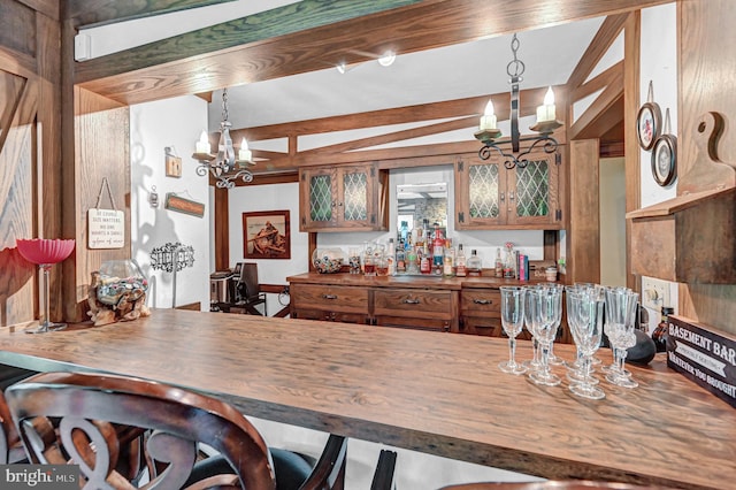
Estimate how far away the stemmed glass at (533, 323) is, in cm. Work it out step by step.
Opposite edges: (533, 286), (532, 370)
Physical size ~ 23.7 cm
Apparent size = sqrt((533 - 532)**2 + (370 - 286)**2) = 84 px
Focal length ~ 340 px
Distance from the camera = focal length * physical size / apparent size = 340 * 23.7 / 84 = 95.9 cm
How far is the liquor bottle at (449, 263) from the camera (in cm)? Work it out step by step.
Opposite edges: (449, 247), (448, 276)
Physical size ~ 28.1 cm
Apparent size = sqrt((449 - 448)**2 + (276 - 247)**2) = 29 px
Distance from the camera = focal length * physical size / apparent size = 340 * 28.1 / 29 = 329.4 cm
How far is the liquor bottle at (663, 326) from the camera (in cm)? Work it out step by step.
Opposite edges: (666, 306), (656, 351)
Physical size ~ 16.1 cm
Apparent size = sqrt((666 - 656)**2 + (351 - 306)**2) = 46 px
Distance from the camera = focal length * physical size / apparent size = 340 * 16.1 / 46 = 119.0 cm
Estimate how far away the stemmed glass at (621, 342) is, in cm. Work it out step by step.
Opposite edges: (621, 287), (621, 386)
Physical size ~ 26.1 cm
Apparent size = 386 - 287 = 99 px
Distance from the camera = focal length * physical size / apparent size = 340 * 26.1 / 99 = 89.6 cm
